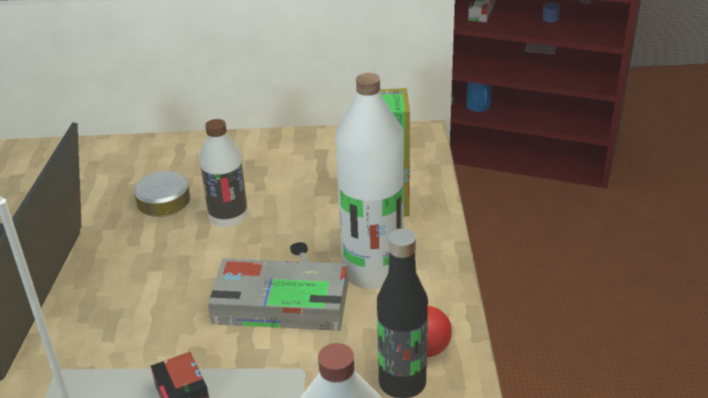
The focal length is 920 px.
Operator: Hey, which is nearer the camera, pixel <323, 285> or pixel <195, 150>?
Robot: pixel <323, 285>
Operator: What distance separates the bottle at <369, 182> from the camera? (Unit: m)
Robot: 1.18
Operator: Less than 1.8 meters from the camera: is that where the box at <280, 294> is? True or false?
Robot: True.
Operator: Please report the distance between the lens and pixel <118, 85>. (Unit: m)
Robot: 1.58
